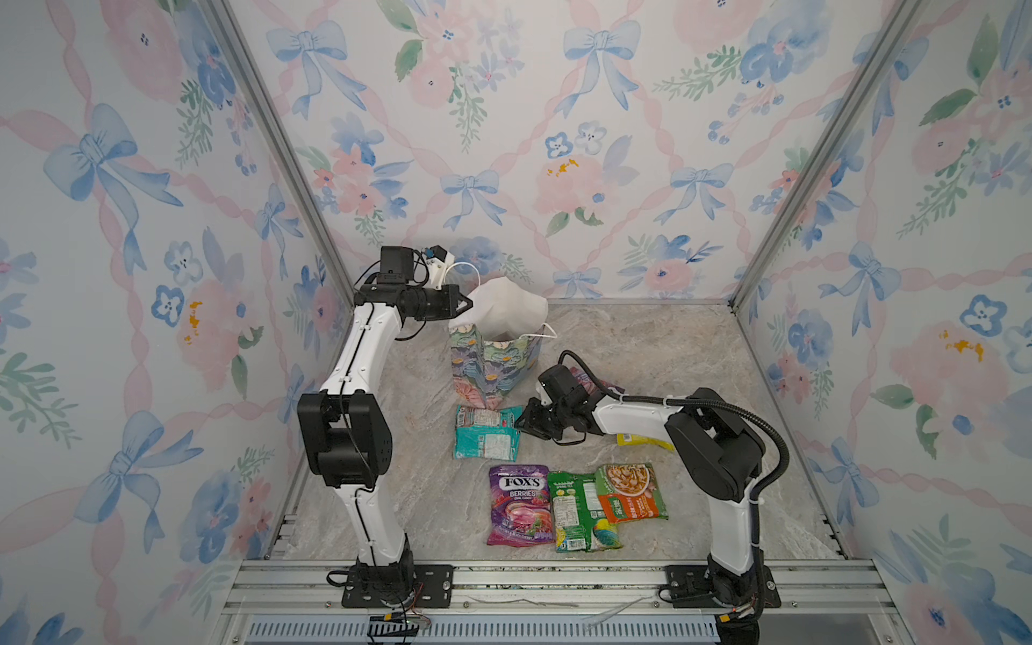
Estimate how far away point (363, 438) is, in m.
0.506
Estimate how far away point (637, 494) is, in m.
0.854
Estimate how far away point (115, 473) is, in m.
0.525
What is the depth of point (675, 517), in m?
0.838
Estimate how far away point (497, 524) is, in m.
0.814
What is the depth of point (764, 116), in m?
0.861
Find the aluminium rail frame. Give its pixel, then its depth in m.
(492, 604), 0.741 m
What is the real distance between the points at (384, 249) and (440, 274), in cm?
13.1
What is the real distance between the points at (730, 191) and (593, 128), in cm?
38.8
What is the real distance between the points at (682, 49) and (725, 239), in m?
0.499
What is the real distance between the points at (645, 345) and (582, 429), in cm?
49.1
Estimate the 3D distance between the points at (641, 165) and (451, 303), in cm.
57.0
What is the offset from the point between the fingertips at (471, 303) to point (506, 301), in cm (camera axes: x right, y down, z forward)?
7.7, -0.8, 3.2
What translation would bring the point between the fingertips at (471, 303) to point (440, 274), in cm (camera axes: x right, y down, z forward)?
-5.1, -5.0, -8.2
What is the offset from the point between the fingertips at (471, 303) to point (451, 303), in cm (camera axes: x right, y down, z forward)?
-2.5, 1.2, -10.8
